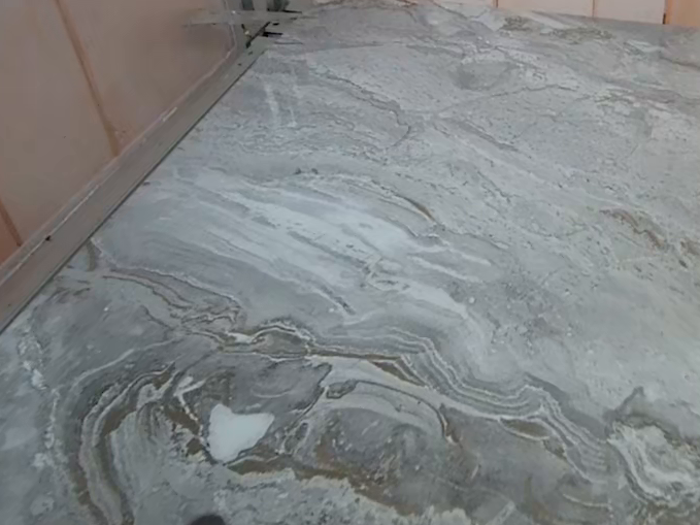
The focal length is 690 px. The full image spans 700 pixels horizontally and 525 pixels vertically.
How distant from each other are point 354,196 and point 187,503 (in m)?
0.13

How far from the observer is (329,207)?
32.3cm

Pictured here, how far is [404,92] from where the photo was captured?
37.5cm

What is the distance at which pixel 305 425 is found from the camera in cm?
25.2

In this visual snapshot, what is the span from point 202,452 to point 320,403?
0.04m

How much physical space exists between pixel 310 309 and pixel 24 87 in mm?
207

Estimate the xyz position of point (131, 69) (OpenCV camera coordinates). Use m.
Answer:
(-0.116, -0.105, 0.441)

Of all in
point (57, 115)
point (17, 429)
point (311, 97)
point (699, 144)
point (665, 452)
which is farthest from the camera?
point (57, 115)

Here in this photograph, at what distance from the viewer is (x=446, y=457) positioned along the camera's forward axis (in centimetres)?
23.3

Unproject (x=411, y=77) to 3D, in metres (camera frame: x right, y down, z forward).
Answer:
(0.033, -0.095, 0.385)

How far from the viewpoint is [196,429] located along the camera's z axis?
260mm

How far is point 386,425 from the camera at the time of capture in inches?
9.65

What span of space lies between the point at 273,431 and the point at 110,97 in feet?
0.82

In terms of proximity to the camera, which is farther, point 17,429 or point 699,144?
point 699,144

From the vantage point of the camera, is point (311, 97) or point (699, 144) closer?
point (699, 144)

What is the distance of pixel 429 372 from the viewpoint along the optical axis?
0.25 m

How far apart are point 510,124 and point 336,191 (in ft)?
0.30

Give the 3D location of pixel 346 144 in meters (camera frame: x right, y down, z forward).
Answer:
(0.000, -0.054, 0.353)

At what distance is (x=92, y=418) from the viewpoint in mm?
272

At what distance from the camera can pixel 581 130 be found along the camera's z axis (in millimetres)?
331

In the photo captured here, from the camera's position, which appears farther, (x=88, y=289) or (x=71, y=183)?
(x=71, y=183)

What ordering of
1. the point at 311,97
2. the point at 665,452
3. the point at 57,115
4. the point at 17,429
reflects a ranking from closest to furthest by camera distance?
the point at 665,452 < the point at 17,429 < the point at 311,97 < the point at 57,115

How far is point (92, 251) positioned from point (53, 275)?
0.01 meters
